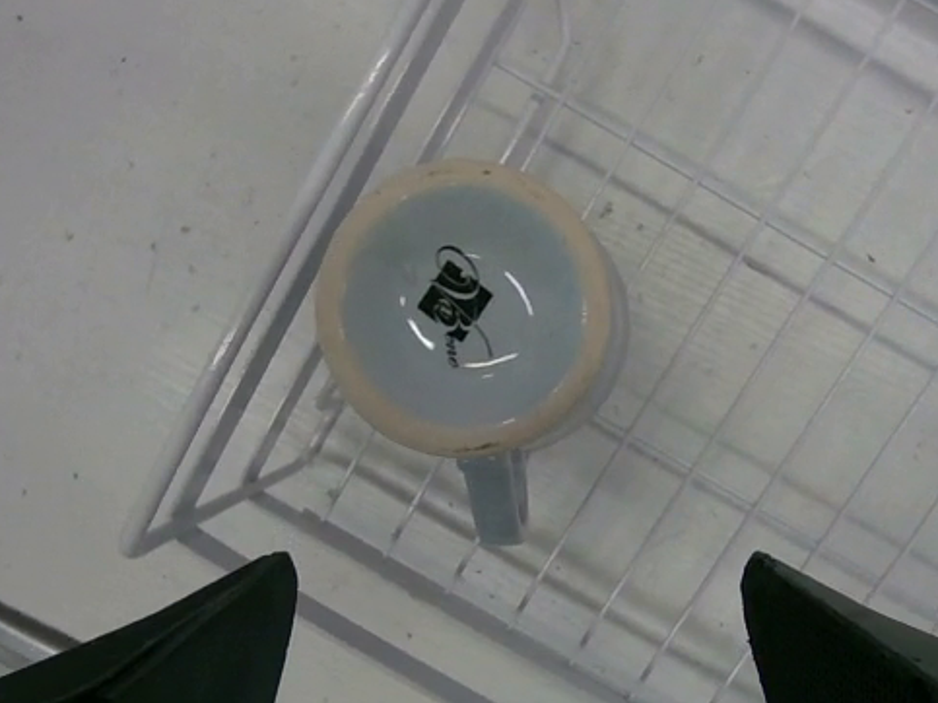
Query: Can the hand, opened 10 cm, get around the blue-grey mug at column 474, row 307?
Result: yes
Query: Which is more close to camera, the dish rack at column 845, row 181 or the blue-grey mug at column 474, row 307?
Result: the blue-grey mug
